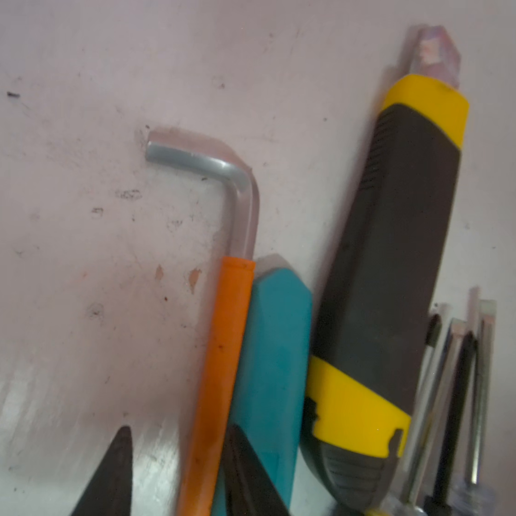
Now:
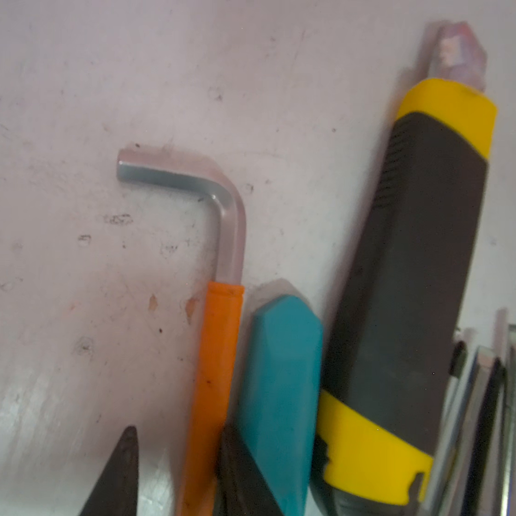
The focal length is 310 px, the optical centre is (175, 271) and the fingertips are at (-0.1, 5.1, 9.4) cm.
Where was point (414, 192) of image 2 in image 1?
[395, 175]
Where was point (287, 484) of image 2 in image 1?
[279, 441]
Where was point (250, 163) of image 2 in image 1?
[249, 146]
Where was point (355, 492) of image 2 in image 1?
[341, 445]
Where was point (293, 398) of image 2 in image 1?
[285, 361]
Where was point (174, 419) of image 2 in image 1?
[177, 382]
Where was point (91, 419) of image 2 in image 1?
[101, 380]
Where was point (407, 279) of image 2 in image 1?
[389, 253]
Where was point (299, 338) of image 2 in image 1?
[291, 308]
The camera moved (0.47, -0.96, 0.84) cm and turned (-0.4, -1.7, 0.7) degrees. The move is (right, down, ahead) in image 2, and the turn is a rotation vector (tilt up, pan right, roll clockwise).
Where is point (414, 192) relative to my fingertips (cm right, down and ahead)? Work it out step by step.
In image 1: (395, 175)
Lens distortion: small
Without the rotation = (395, 175) rotated by (0.4, 1.7, -0.7) degrees = (408, 168)
Disparity in y = 168 - 192 = -24 px
Pixels from centre = 168 - 271 = -103 px
Depth = (focal length × move down - pixels from centre × move ahead) / disparity = (310 × (-0.96) - (-103) × 0.84) / (-24) = (-297.6 - (-86.52)) / (-24) = -211.08 / (-24) = 8.8 cm
Right of the camera = (x - centre x) × depth / focal length = (414 - 175) × 8.8 / 310 = 6.8 cm
Down from the camera = (y - centre y) × depth / focal length = (192 - 271) × 8.8 / 310 = -2.2 cm
Offset = (right, down, depth) - fingertips = (6.8, -2.2, 8.8) - (-0.1, 5.1, 9.4) = (6.9, -7.3, -0.6) cm
Is that point where the fingertips would close? no
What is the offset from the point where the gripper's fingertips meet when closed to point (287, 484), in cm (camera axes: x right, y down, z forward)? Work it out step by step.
In image 1: (279, 441)
Lens distortion: small
Without the rotation = (279, 441) rotated by (0.4, 1.7, -0.7) degrees = (291, 439)
Disparity in y = 439 - 484 = -45 px
Pixels from centre = 439 - 271 = 168 px
Depth = (focal length × move down - pixels from centre × move ahead) / disparity = (310 × (-0.96) - 168 × 0.84) / (-45) = (-297.6 - 141.12) / (-45) = -438.72 / (-45) = 9.7 cm
Right of the camera ≈ 3.5 cm
Down from the camera ≈ 6.3 cm
Offset = (right, down, depth) - fingertips = (3.5, 6.3, 9.7) - (-0.1, 5.1, 9.4) = (3.6, 1.2, 0.3) cm
Is that point where the fingertips would close? maybe
